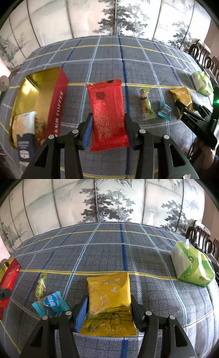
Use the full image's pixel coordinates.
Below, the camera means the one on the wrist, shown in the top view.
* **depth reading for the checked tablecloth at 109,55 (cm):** 29
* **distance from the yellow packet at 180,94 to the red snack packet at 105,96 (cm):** 22
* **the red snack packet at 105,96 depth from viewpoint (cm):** 13
